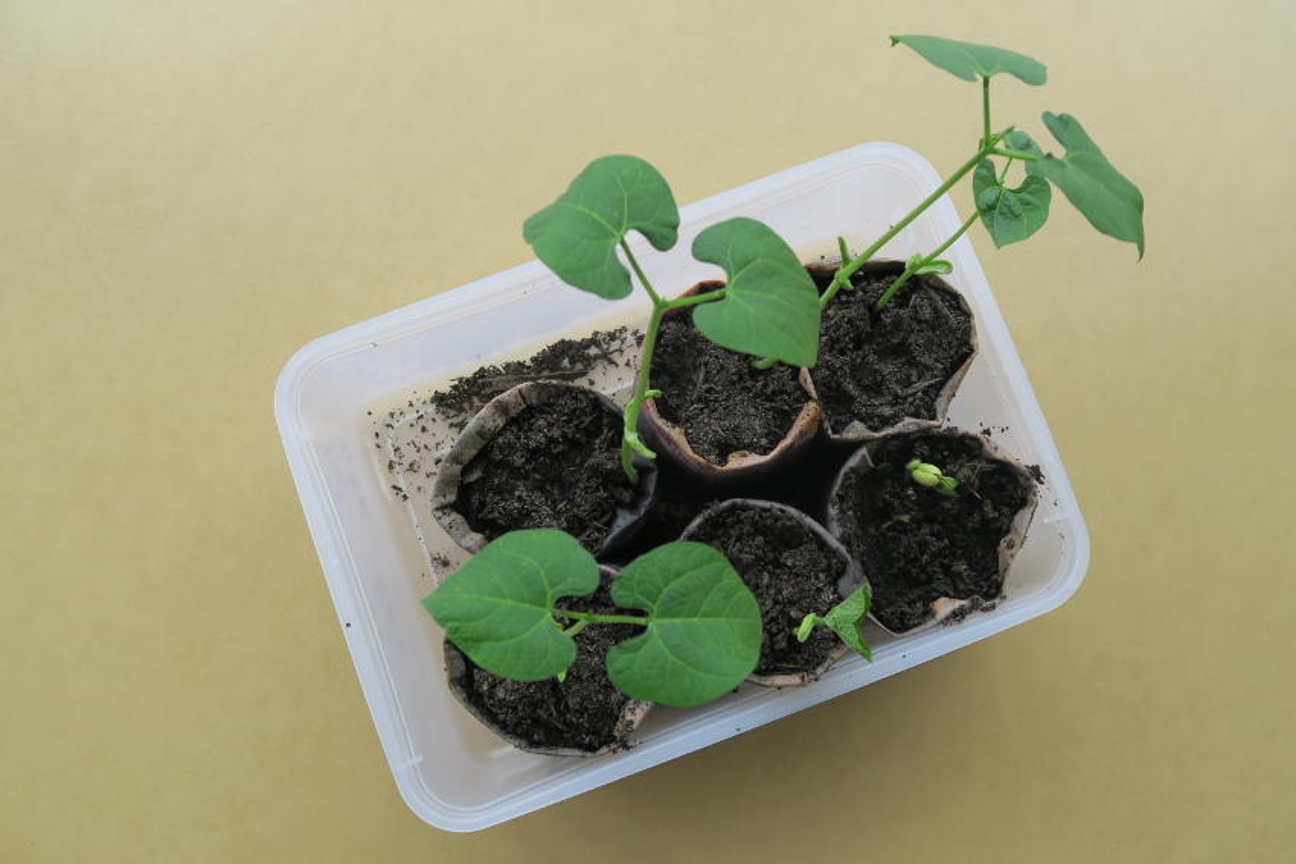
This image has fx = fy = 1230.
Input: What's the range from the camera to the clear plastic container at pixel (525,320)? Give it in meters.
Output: 0.419 meters.
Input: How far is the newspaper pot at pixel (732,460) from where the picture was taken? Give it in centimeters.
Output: 35.8 centimeters.
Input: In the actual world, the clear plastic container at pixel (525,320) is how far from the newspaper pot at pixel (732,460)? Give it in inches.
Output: 4.0 inches.
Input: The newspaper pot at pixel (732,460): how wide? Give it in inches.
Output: 2.4 inches.
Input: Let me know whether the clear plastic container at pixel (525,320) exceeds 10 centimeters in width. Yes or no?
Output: Yes.
